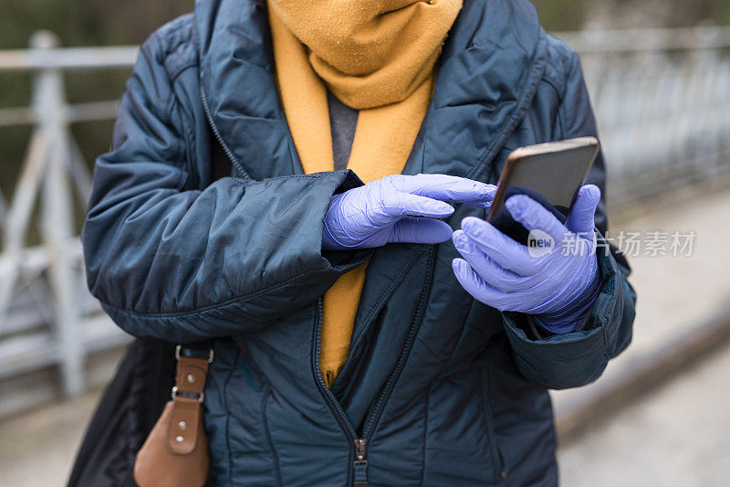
the jacket zipper at 385,391–the surface at 524,297 distance: 187mm
camera range to the purple latex glove at 399,211: 897mm
the brown leather bag strap at 187,402 depth estimate: 1032mm
depth diff the jacket zipper at 385,391 - the smartphone at 547,172: 136mm
point-to-point distance the brown leather bag strap at 187,402–the purple latex glove at 399,211: 329mm
